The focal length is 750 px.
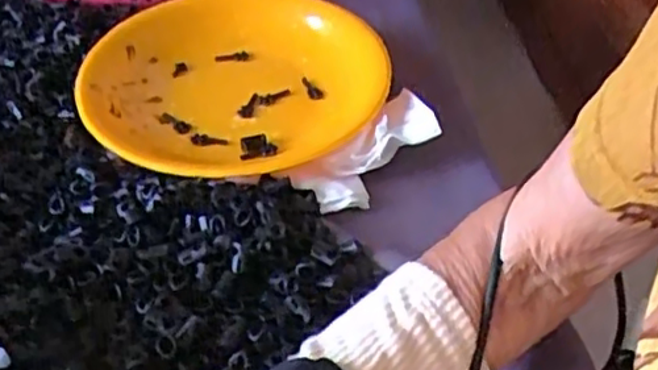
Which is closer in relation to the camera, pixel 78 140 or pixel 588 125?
pixel 588 125

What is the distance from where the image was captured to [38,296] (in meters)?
0.424

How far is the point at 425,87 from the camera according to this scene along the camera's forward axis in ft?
5.981

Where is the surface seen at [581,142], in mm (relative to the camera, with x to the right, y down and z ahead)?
(106, -18, 314)

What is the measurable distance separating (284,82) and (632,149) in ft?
1.299

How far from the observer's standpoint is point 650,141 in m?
0.281

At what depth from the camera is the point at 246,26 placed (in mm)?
681

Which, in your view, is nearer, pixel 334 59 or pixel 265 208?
pixel 265 208

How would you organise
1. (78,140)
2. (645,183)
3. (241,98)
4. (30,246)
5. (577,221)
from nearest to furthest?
(645,183), (577,221), (30,246), (78,140), (241,98)

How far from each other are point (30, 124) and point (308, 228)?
240 millimetres

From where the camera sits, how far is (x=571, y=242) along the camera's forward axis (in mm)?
338

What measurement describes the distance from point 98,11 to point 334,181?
33.0 centimetres

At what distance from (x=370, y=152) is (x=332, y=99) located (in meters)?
0.087

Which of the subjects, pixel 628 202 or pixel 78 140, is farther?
pixel 78 140

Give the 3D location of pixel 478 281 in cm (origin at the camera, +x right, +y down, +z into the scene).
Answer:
(7.1, 4.6, 35.9)

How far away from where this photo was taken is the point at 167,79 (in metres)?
0.651

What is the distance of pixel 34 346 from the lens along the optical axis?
39.8 cm

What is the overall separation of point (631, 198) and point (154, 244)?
29.4 cm

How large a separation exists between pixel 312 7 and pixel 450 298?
0.395 metres

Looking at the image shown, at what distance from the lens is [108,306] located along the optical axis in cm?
43.3

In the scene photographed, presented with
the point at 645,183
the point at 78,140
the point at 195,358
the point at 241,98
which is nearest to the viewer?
the point at 645,183

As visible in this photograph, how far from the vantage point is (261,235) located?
1.585 feet

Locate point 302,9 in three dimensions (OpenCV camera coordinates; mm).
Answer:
(-24, -159, 679)
